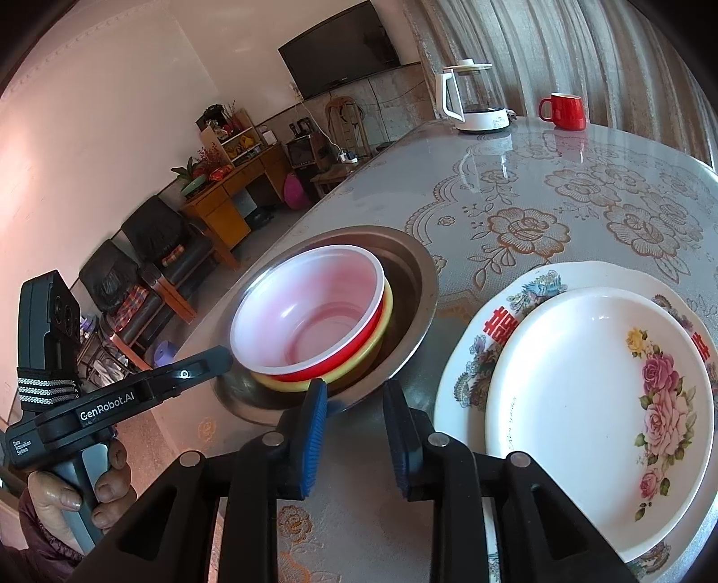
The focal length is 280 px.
Q: What depth does the camera see the white kettle at x=476, y=103 at? Answer in mm. A rough figure will do. Write numbers in words.
A: Four hundred fifteen millimetres.
Q: Please tell me whether the larger patterned plate at x=470, y=358 or the surface at x=122, y=337 is farther from the camera.
A: The surface at x=122, y=337.
Q: Please tell me the depth of the surface at x=433, y=380 as seen from the camera. Answer in mm. A rough figure will do. Write numbers in words.
A: One hundred sixty-nine millimetres.
Q: So how far away from us is the surface at x=227, y=420 in this picture? Answer in mm. A rough figure will do. Write numbers in words.
A: Two hundred ten millimetres.
